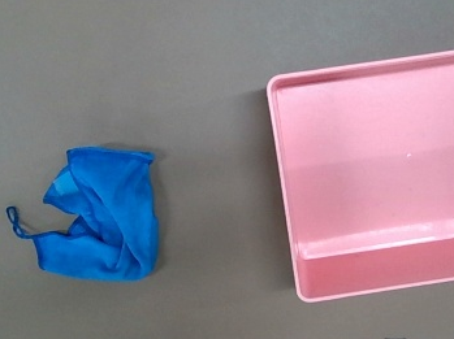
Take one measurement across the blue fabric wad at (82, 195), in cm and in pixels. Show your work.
True size ≈ 16.3 cm
Endpoints: (82, 147), (82, 278)
Size in the image = 278 - 147 = 131 px
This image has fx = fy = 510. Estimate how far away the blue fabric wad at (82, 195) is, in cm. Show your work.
Distance from the camera = focal length · true size / size in the image = 510 · 16.3 / 131 = 63.5 cm
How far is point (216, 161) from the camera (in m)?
0.615
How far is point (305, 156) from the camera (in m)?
0.610
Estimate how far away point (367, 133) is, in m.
0.604
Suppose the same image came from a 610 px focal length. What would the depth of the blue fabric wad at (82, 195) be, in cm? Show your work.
Distance from the camera = focal length · true size / size in the image = 610 · 16.3 / 131 = 75.9 cm
